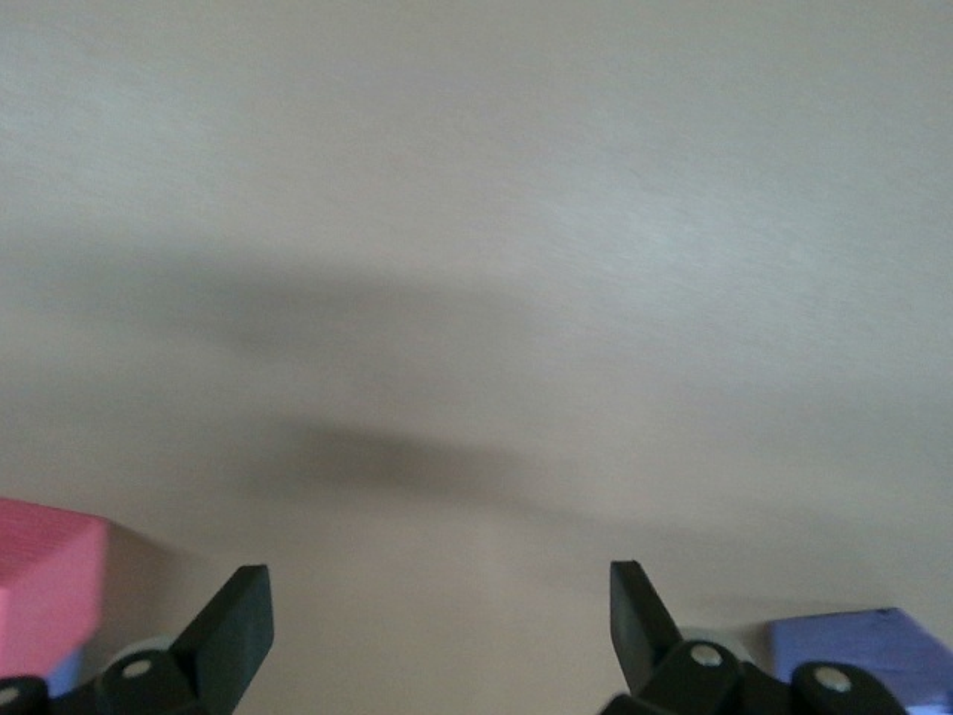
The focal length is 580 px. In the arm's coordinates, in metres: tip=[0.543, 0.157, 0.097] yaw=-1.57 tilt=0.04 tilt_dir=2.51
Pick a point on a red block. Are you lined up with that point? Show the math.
Red block: at (51, 547)
Spot straight below the gripper: (458, 457)
Gap right in the image ≈ -0.168 m
Gap up in the image ≈ -0.026 m
Image right, in the arm's axes = (cos(yaw), sin(yaw)) = (cos(-1.57), sin(-1.57)) = (0.001, -1.000)
Image up, in the arm's axes = (-sin(yaw), cos(yaw)) = (1.000, 0.001)
Move = gap right × image right + gap up × image up = -0.168 × (0.001, -1.000) + (-0.026) × (1.000, 0.001) = (-0.026, 0.168) m
Target = tip + move = (0.543, 0.157) + (-0.026, 0.168) = (0.517, 0.325) m
Length of the move = √((-0.026)² + 0.168²) = 0.170 m
Lined up (within 0.02 m)? 0.170 ≥ 0.02, so no
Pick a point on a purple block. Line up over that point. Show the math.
Purple block: at (882, 641)
Spot straight below the gripper: (458, 457)
Gap right in the image ≈ 0.191 m
Gap up in the image ≈ -0.083 m
Image right, in the arm's axes = (cos(yaw), sin(yaw)) = (cos(-1.57), sin(-1.57)) = (0.001, -1.000)
Image up, in the arm's axes = (-sin(yaw), cos(yaw)) = (1.000, 0.001)
Move = gap right × image right + gap up × image up = 0.191 × (0.001, -1.000) + (-0.083) × (1.000, 0.001) = (-0.083, -0.191) m
Target = tip + move = (0.543, 0.157) + (-0.083, -0.191) = (0.460, -0.034) m
Length of the move = √((-0.083)² + (-0.191)²) = 0.208 m
Already lined up (within 0.02 m)? 0.208 ≥ 0.02, so no
